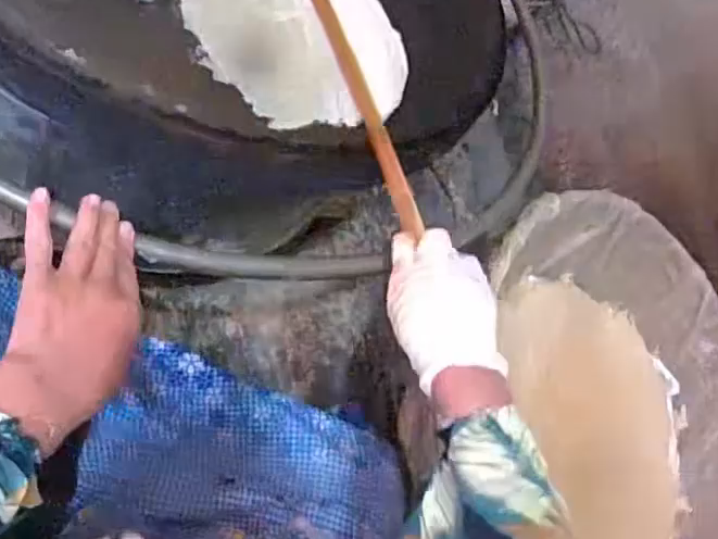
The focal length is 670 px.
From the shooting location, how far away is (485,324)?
471 mm

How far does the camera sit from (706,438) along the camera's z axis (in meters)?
1.00

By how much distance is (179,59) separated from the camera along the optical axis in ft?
1.61

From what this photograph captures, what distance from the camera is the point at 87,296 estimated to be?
1.245 ft

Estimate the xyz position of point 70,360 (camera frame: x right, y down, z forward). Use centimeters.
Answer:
(-16.2, 4.9, 34.9)

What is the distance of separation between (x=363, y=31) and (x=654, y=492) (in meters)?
0.82

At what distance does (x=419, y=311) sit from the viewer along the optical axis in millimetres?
463

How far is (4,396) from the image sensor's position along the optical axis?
1.018 ft

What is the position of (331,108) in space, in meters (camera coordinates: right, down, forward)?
(-0.017, -0.134, 0.547)

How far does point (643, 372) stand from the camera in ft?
3.25

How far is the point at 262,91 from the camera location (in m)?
0.52

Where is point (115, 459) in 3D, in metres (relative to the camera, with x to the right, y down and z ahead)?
(-0.189, 0.147, 0.482)

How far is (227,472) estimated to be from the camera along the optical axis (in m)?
0.52
